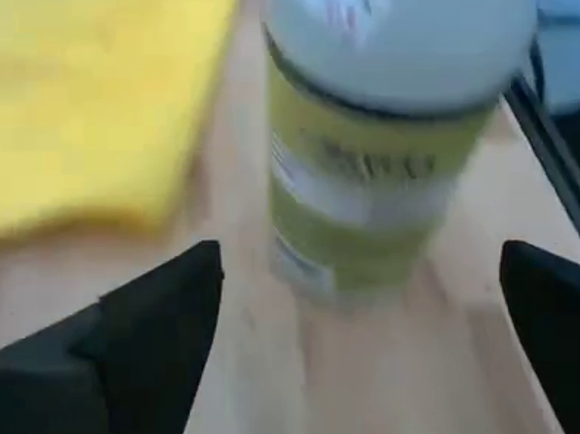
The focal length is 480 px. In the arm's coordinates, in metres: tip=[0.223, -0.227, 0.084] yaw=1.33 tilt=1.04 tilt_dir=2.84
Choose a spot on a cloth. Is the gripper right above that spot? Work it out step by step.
Cloth: pixel (22, 133)
Spot straight below the gripper: (323, 385)
Offset right in the picture ~ -0.138 m
Offset up in the picture ~ 0.096 m
Picture right, in the arm's axes = (cos(yaw), sin(yaw)) = (cos(1.33), sin(1.33)) = (0.238, 0.971)
Picture up, in the arm's axes = (-sin(yaw), cos(yaw)) = (-0.971, 0.238)
Move = offset right * picture right + offset up * picture up = -0.138 * (0.238, 0.971) + 0.096 * (-0.971, 0.238) = (-0.126, -0.111) m
New position = tip + move = (0.223, -0.227) + (-0.126, -0.111) = (0.097, -0.338) m
Length of the move = sqrt((-0.126)**2 + (-0.111)**2) = 0.168 m
Lined up (within 0.02 m)? 0.168 >= 0.02, so no
